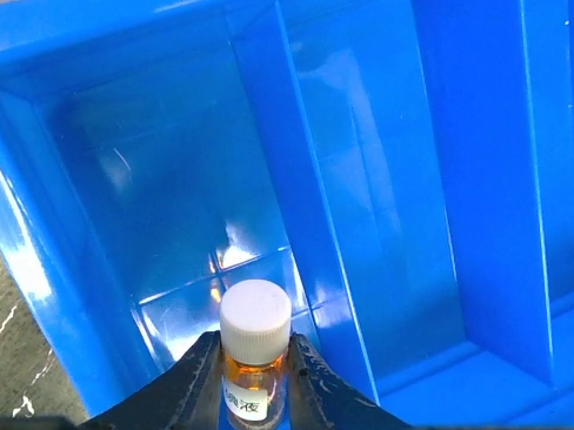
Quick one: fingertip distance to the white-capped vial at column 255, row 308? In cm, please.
2.5
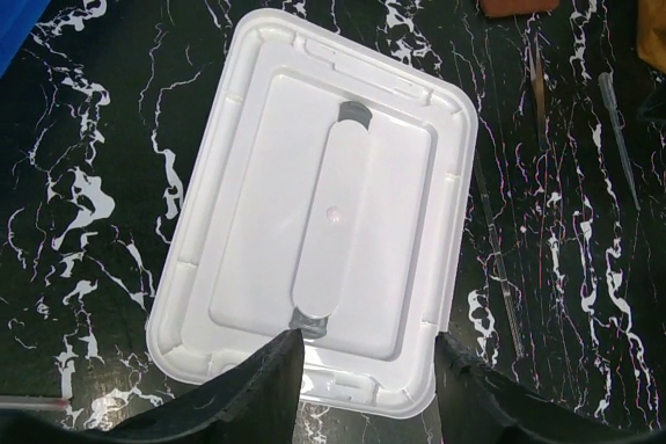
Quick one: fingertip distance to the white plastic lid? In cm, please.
22.3
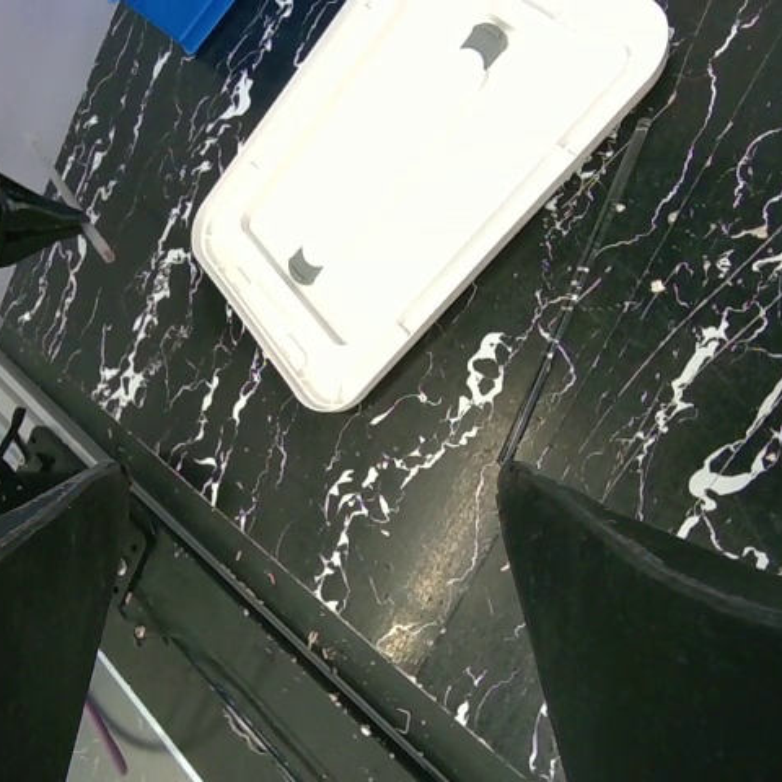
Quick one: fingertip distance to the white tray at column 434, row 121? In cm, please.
33.3
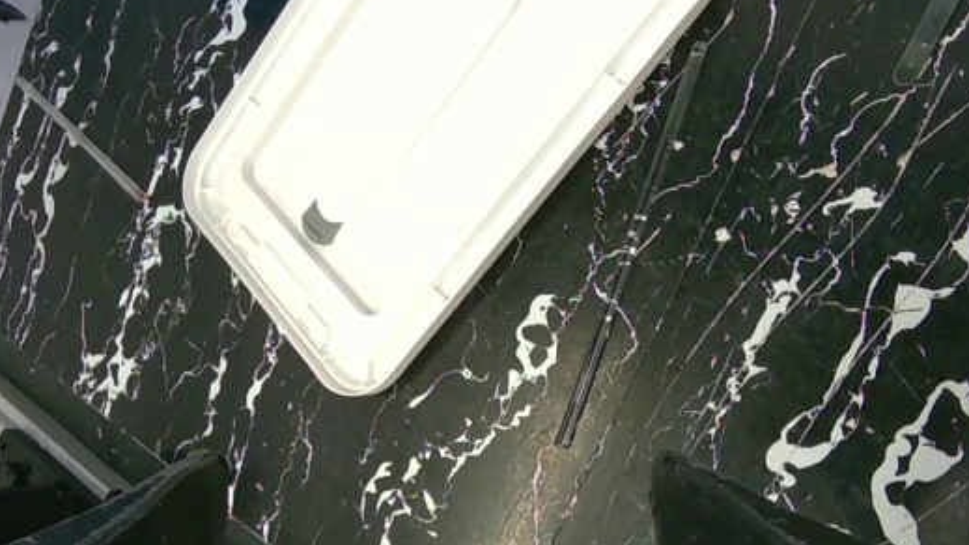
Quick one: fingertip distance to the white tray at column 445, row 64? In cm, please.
31.6
